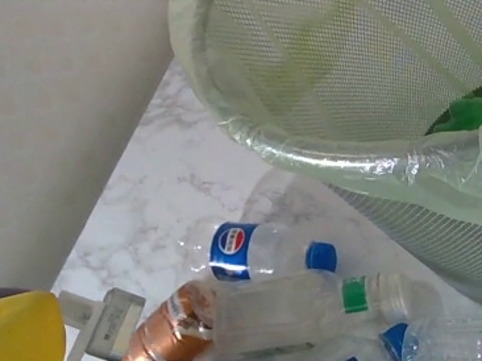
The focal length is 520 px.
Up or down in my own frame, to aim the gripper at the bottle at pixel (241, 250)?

Down

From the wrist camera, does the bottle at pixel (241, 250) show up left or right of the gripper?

Left

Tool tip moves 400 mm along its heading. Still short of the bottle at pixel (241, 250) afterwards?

No

